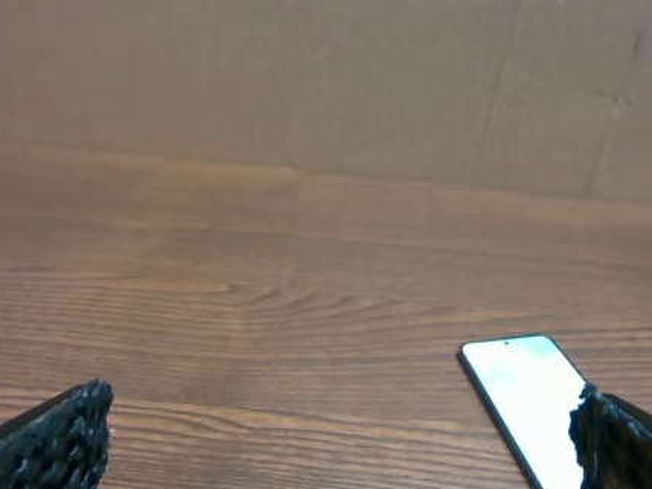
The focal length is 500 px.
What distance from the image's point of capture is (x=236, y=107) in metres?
0.585

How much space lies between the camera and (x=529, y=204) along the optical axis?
576 mm

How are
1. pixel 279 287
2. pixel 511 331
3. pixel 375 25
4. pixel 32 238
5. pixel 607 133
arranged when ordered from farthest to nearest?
1. pixel 607 133
2. pixel 375 25
3. pixel 32 238
4. pixel 279 287
5. pixel 511 331

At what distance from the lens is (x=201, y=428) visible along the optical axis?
0.939 ft

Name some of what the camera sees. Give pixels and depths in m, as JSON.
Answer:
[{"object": "brown cardboard wall", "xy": [316, 55], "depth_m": 0.552}]

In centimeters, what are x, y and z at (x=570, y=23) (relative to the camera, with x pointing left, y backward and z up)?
(-26.5, -51.8, 23.9)

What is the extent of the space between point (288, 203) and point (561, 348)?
0.986 feet

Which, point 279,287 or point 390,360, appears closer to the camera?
point 390,360

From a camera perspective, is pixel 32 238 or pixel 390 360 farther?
pixel 32 238

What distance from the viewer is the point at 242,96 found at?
1.898 feet

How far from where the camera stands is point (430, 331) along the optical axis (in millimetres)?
371

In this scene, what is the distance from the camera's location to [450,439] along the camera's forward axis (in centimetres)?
28.9

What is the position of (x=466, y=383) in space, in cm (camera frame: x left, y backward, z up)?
(-9.5, -32.9, -9.3)

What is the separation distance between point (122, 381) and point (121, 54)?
1.328ft

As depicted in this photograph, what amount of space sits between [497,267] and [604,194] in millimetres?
261

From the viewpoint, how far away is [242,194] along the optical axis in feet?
1.792

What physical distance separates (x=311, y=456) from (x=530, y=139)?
0.466 meters

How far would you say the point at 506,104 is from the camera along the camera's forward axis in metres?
0.563
